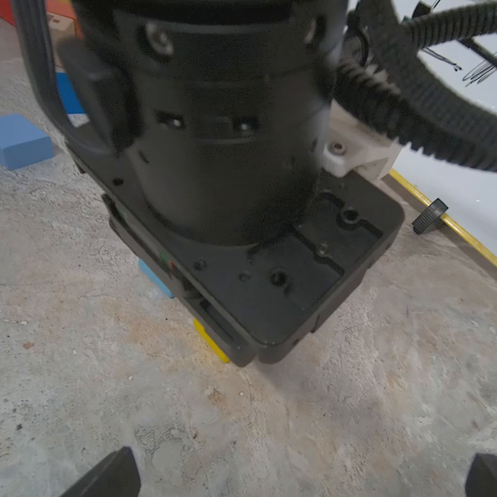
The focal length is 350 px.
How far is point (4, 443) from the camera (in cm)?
13.6
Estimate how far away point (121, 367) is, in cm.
16.8
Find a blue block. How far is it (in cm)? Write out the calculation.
Location: (11, 139)
Opposite edges: (7, 115), (18, 168)
Span in the image = √((18 - 7)² + (168 - 115)²) = 54 px
Real span ≈ 3.6 cm
Depth = focal length × real span / span in the image = 350 × 3.6 / 54 = 23.3 cm
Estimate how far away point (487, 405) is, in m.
0.223
